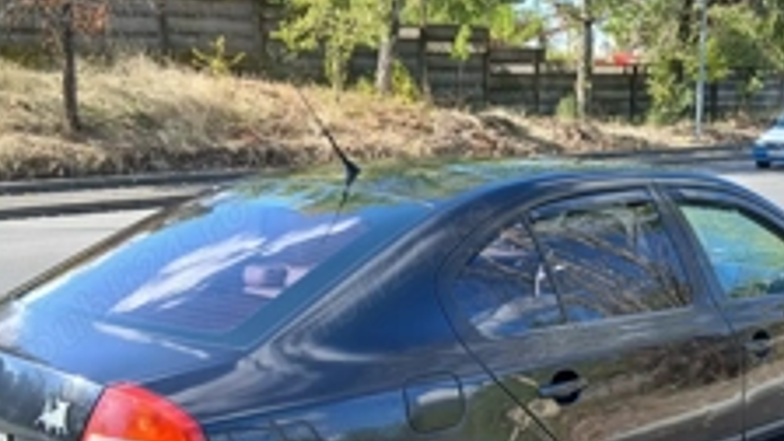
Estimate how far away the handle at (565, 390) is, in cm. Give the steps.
Edges: (542, 400), (575, 371)
True size ≈ 11.2 cm
Size in pixels = √((575 − 542)² + (400 − 371)²) = 44 px
Focal length ≈ 1050 px
Distance from the camera = focal length × true size / size in pixels = 1050 × 11.2 / 44 = 267.3 cm
